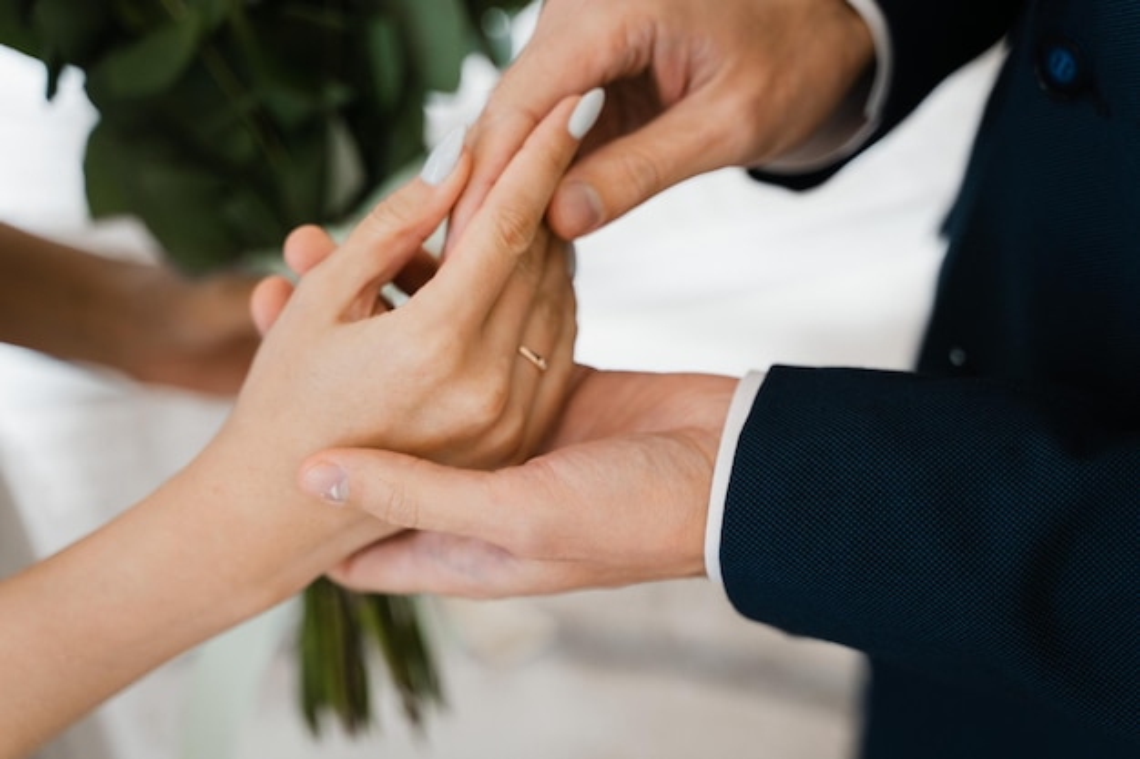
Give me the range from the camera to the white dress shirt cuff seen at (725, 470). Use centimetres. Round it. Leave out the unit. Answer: 67
